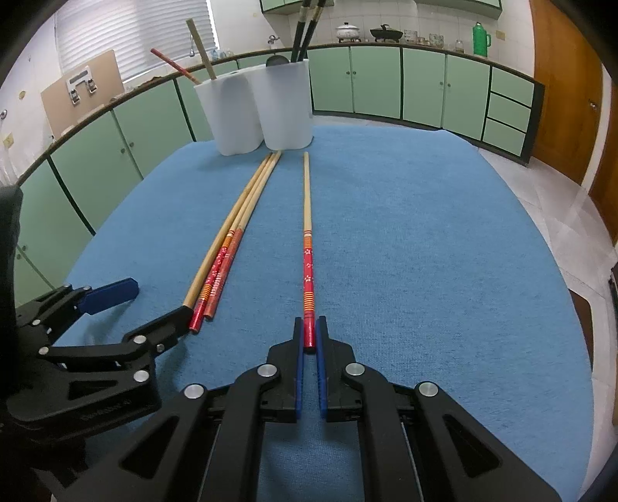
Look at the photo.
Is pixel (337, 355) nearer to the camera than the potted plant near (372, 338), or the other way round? I can't answer that: there isn't a potted plant in the photo.
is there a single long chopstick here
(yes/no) yes
